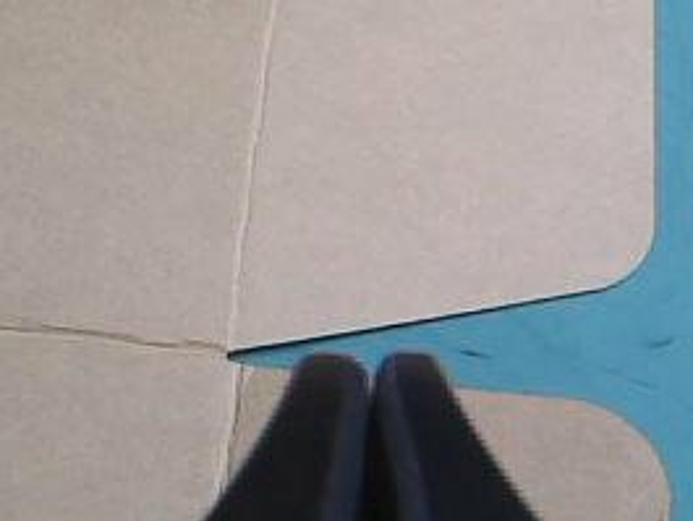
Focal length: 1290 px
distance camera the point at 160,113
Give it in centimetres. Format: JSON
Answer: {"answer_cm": 30.6}
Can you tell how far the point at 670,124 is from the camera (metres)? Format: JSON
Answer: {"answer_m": 0.323}
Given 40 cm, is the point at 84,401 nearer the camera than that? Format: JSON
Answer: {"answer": true}
